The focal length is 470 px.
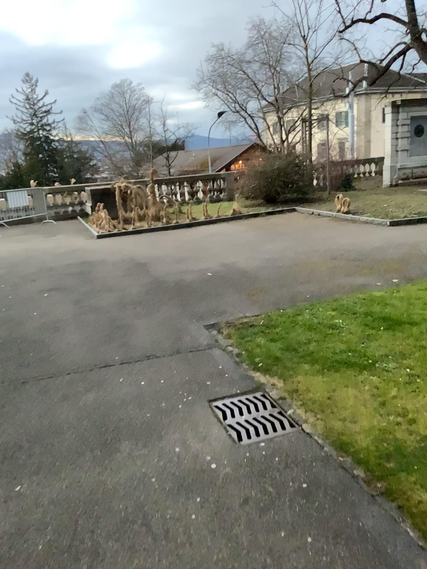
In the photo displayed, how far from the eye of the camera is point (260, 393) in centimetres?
311

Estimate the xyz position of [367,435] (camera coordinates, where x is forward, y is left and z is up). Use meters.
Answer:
(2.50, -0.82, -0.83)

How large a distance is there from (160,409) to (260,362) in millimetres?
914

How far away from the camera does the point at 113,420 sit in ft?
9.44

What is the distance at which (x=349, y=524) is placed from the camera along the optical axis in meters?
1.96

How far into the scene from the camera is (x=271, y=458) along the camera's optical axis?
2420 mm

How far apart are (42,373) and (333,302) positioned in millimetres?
2756

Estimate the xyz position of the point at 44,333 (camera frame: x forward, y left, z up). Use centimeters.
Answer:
(440, 156, -51)

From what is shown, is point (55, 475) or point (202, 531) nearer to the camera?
point (202, 531)

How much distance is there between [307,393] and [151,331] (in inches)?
70.8

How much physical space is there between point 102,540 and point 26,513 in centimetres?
42

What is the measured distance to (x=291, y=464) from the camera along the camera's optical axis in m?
2.35

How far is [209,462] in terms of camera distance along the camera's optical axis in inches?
95.7

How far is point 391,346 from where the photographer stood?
352 centimetres

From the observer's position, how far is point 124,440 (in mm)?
2668

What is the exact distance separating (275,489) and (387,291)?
3.20m

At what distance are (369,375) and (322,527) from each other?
53.4 inches

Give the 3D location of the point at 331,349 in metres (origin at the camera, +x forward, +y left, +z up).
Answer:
(3.60, -0.90, -0.54)

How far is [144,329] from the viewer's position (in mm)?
4422
